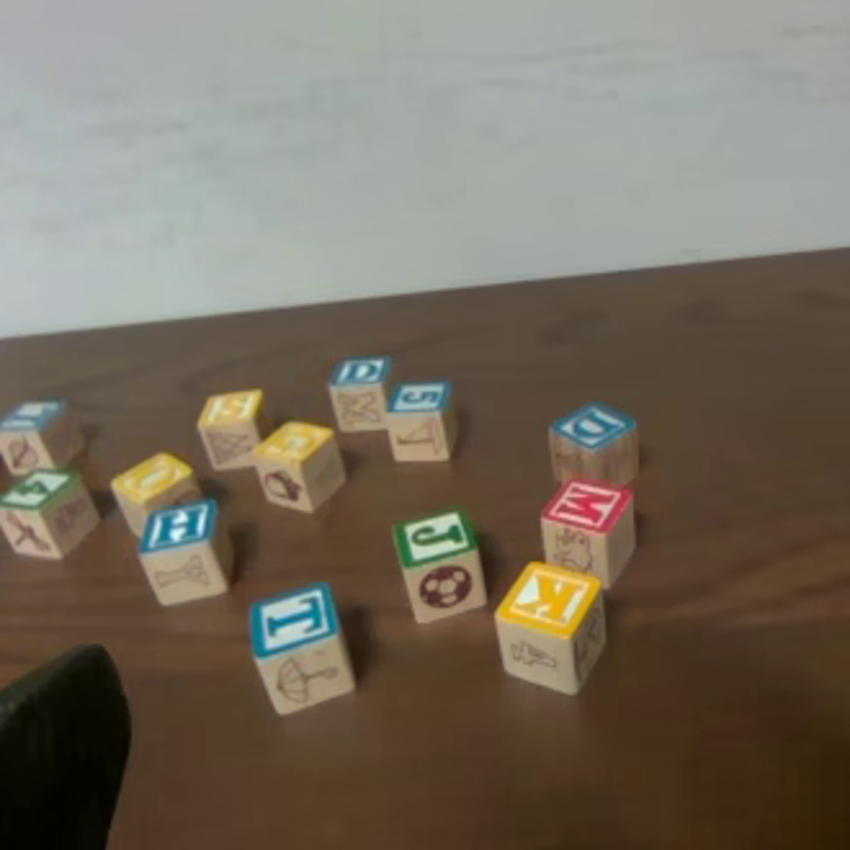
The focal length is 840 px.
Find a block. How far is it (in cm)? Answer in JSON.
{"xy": [549, 614], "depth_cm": 29.3}
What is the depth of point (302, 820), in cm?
26.8
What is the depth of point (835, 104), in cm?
56.0
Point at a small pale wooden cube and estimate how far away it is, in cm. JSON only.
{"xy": [297, 457], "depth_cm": 39.5}
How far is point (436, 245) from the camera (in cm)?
61.0
